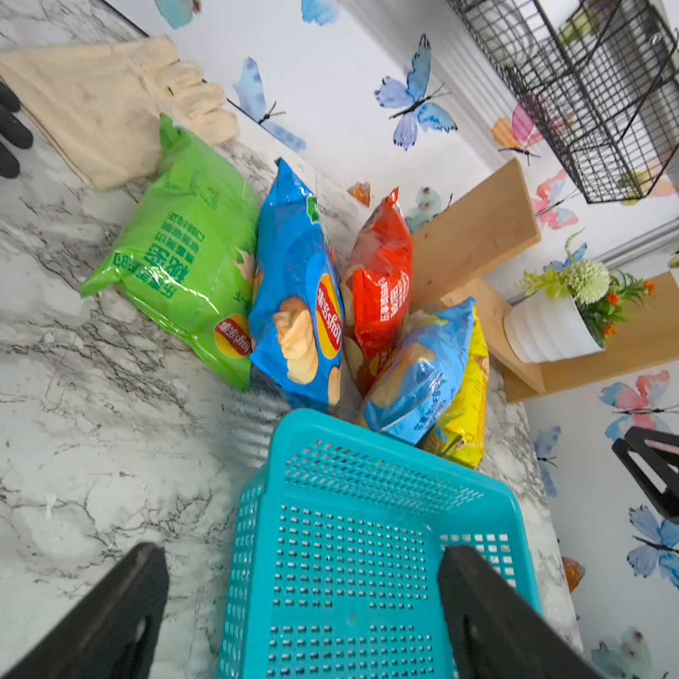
In the picture, is the green bag at (181, 260) further left or further right than the teal basket at (355, 507)? -> left
In this photo, which way must the teal basket at (355, 507) travel vertically to reach the green bag at (181, 260): up or down? -> up
Please say whether the red chip bag at (378, 270) appears left or right of the green bag at (181, 260) in the photo. -> right
In this photo, which way must the teal basket at (355, 507) travel vertically to reach the red chip bag at (378, 270): up or down? -> up
